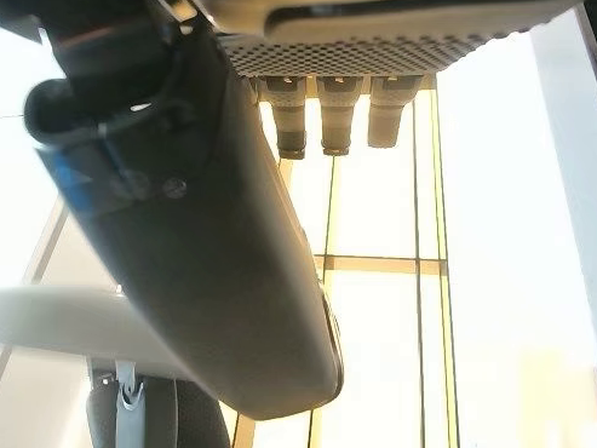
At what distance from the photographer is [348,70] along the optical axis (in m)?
0.085

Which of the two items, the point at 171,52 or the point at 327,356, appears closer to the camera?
the point at 171,52

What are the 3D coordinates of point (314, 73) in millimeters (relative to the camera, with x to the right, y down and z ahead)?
(4, -36, 87)

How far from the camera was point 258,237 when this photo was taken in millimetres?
65

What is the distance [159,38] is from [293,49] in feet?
0.097

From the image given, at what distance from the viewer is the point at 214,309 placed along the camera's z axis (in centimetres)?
7.0

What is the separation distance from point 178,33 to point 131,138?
16mm

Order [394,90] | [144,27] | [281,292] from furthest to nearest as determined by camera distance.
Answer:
[394,90] > [281,292] > [144,27]

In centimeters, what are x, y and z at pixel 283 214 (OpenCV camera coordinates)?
(-0.3, -0.2, 7.2)

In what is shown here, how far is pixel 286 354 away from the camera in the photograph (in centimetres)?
8.5

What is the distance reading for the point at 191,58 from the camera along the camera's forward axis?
0.165ft

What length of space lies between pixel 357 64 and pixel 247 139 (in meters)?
0.036

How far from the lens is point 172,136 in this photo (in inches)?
2.01

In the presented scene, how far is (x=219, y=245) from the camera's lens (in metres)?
0.062

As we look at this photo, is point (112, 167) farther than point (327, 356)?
No

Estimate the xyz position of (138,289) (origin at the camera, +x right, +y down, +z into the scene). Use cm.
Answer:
(-2.8, 1.2, 6.5)

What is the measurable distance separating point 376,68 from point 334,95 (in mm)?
43

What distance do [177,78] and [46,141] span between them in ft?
0.064

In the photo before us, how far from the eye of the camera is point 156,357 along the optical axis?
5.02 inches

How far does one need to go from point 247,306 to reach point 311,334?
0.022 metres

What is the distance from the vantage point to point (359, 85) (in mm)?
120

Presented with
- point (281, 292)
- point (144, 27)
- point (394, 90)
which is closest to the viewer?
point (144, 27)

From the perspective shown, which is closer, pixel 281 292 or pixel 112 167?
pixel 112 167
